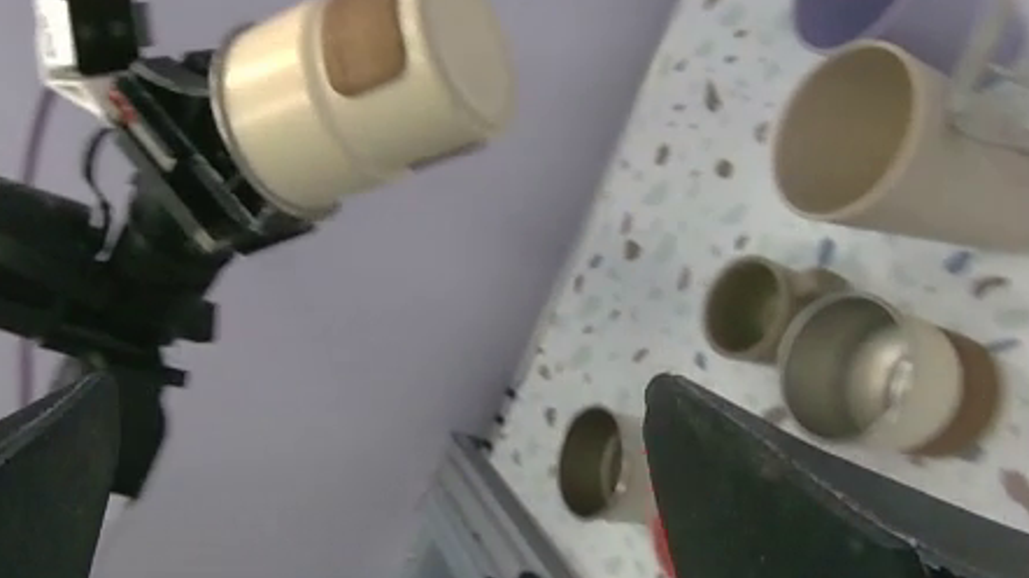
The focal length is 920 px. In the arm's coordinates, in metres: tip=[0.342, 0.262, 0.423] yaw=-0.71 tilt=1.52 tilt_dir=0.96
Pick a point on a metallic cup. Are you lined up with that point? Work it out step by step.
Metallic cup: pixel (878, 378)
Where the gripper would land if lowered vertically: right of the picture
Gap right in the picture ≈ -0.145 m
Gap up in the picture ≈ 0.161 m
Picture right, in the arm's axes = (cos(yaw), sin(yaw)) = (cos(-0.71), sin(-0.71)) = (0.758, -0.652)
Picture up, in the arm's axes = (-sin(yaw), cos(yaw)) = (0.652, 0.758)
Move = gap right × picture right + gap up × picture up = -0.145 × (0.758, -0.652) + 0.161 × (0.652, 0.758) = (-0.005, 0.217) m
Goal = tip + move = (0.342, 0.262) + (-0.005, 0.217) = (0.337, 0.479) m
Length of the move = √((-0.005)² + 0.217²) = 0.217 m
Lined up (within 0.02 m)? 0.217 ≥ 0.02, so no
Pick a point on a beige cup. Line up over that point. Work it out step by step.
Beige cup: pixel (869, 152)
Where the gripper would land if lowered vertically: right of the picture
Gap right in the picture ≈ -0.073 m
Gap up in the picture ≈ 0.240 m
Picture right, in the arm's axes = (cos(yaw), sin(yaw)) = (cos(-0.71), sin(-0.71)) = (0.758, -0.652)
Picture up, in the arm's axes = (-sin(yaw), cos(yaw)) = (0.652, 0.758)
Move = gap right × picture right + gap up × picture up = -0.073 × (0.758, -0.652) + 0.240 × (0.652, 0.758) = (0.101, 0.230) m
Goal = tip + move = (0.342, 0.262) + (0.101, 0.230) = (0.443, 0.492) m
Length of the move = √(0.101² + 0.230²) = 0.251 m
Lined up before moving (within 0.02 m)? 0.251 ≥ 0.02, so no
